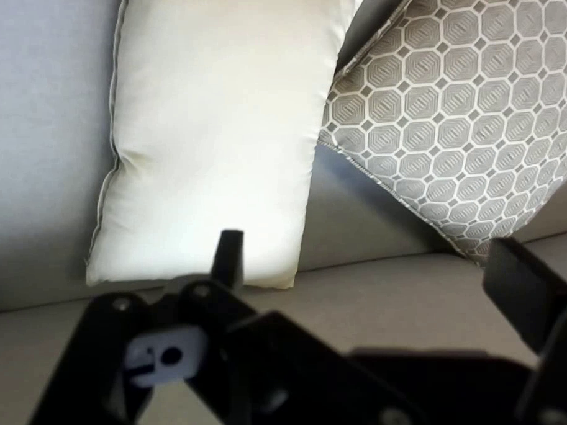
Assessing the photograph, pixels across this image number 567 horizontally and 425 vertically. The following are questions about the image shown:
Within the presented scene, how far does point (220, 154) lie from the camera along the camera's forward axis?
0.52 metres

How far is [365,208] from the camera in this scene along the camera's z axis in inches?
29.21

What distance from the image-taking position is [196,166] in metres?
0.52

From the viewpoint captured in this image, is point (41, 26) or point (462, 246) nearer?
point (41, 26)

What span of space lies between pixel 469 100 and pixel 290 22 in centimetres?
26.2

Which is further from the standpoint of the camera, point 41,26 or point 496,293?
point 41,26

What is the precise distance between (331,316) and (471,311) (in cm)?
20.8

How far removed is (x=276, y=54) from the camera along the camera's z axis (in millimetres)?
493

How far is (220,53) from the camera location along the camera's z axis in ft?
1.56

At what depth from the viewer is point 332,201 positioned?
0.72 meters

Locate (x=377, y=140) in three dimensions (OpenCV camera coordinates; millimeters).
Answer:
(125, -96, 608)

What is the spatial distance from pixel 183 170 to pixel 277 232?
0.470 ft

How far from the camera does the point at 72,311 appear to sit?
59.2 centimetres

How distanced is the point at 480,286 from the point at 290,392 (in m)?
0.71

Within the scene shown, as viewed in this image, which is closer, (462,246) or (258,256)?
(258,256)

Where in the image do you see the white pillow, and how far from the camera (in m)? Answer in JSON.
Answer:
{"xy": [218, 128], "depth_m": 0.504}

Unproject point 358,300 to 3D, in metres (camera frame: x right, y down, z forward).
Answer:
(0.102, 0.122, 0.634)

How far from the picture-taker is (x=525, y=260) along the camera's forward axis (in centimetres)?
14.0
